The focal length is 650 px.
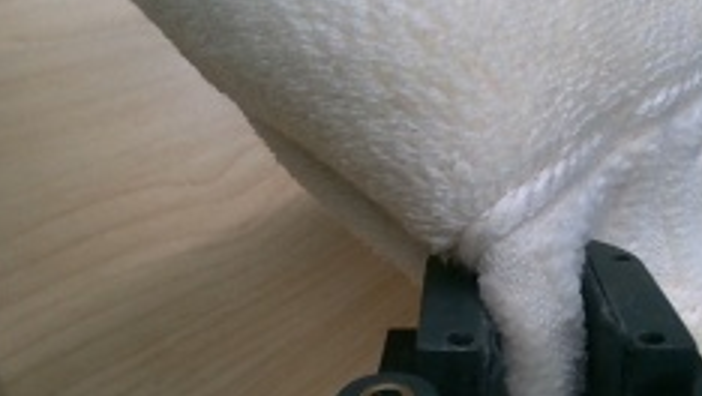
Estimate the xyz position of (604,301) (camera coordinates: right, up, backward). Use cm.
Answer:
(3.4, -1.4, -8.2)

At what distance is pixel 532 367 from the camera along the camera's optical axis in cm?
8.6

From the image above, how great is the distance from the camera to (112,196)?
245 millimetres

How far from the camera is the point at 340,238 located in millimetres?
240

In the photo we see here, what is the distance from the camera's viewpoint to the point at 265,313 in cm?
21.6

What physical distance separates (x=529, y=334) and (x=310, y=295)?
0.141 meters

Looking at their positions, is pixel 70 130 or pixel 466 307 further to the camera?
pixel 70 130

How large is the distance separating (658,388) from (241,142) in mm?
218

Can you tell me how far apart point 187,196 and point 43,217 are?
0.045 meters

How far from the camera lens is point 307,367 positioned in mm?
204

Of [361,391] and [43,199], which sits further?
[43,199]

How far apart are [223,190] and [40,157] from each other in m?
0.064

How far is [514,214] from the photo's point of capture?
0.094 m

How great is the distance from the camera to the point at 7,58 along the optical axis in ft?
0.949

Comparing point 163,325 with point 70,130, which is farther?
point 70,130

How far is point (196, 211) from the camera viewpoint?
0.797 feet

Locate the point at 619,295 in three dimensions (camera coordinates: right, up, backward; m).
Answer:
(0.035, -0.013, -0.081)

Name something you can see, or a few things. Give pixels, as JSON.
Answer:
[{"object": "cloth", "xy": [667, 124]}]
